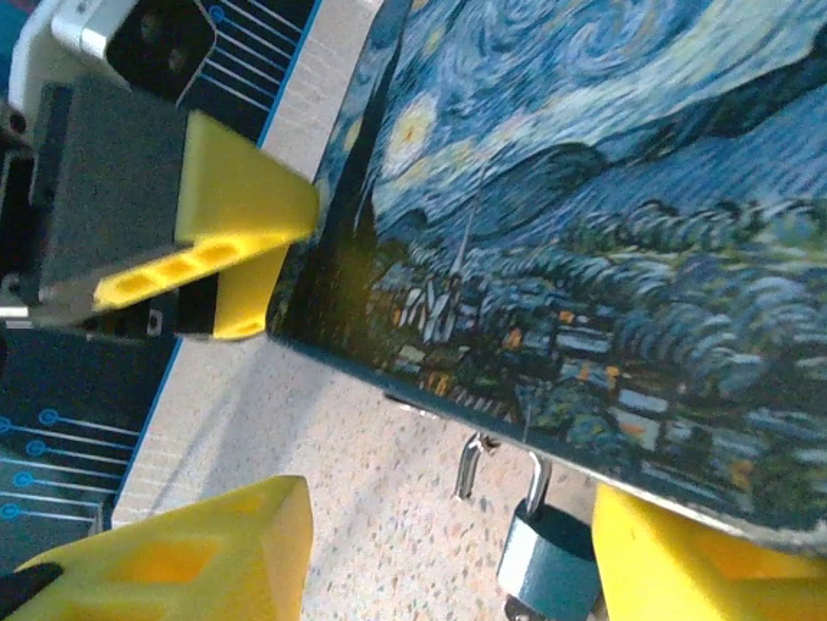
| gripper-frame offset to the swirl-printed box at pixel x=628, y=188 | right 1 in, up 2 in, forward 0 in |
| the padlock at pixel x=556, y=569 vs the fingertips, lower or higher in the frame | lower |
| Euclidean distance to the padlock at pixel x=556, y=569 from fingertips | 2 in |
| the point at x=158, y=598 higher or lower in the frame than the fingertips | lower |
